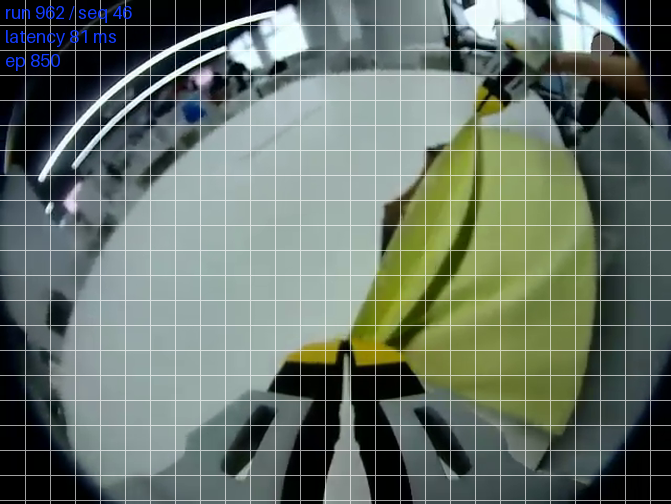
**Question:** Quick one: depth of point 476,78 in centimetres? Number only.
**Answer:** 49.0

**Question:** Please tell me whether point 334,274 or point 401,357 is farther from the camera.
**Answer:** point 334,274

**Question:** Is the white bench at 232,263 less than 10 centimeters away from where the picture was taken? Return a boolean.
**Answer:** false

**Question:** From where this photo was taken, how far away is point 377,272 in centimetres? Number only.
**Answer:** 17.1

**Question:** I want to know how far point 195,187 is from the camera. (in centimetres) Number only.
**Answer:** 41.5

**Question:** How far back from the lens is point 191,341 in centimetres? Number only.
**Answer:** 18.2

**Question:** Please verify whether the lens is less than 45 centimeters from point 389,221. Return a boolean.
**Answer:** true

